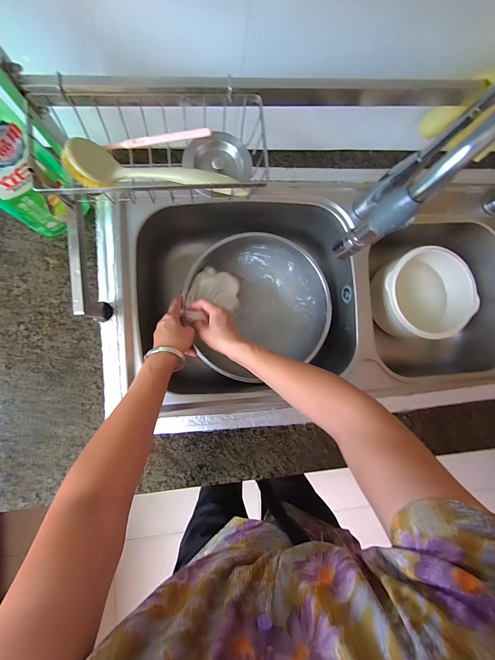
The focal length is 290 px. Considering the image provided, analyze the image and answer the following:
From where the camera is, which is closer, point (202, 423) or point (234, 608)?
point (234, 608)

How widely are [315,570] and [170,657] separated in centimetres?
13.2

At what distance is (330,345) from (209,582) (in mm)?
470

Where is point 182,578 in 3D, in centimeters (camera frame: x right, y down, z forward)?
(-6.6, 25.3, 29.8)

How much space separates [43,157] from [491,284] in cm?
82.3

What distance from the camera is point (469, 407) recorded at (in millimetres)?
553

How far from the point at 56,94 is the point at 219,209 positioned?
1.199 ft

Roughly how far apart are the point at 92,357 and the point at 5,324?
0.474 ft

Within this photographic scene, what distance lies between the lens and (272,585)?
0.275m

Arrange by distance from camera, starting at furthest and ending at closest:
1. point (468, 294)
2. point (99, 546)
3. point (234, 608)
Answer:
point (468, 294) > point (99, 546) > point (234, 608)

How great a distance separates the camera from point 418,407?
54.3 centimetres

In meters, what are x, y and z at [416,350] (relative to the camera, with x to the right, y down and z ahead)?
(0.418, 0.051, 0.726)

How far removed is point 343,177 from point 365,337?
302 mm

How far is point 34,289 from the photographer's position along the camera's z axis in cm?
47.7

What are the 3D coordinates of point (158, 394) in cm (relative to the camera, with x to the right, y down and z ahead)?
(-12.9, 9.3, 42.4)

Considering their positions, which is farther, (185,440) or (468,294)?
(468,294)

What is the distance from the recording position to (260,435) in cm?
50.8

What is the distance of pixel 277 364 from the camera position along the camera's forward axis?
0.430 metres

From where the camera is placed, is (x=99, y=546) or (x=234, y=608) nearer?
(x=234, y=608)

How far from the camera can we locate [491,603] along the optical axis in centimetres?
16.4

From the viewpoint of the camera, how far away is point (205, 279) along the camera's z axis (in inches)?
23.83

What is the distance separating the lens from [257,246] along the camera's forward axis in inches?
25.25

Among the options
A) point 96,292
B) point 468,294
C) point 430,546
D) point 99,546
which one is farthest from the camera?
point 468,294
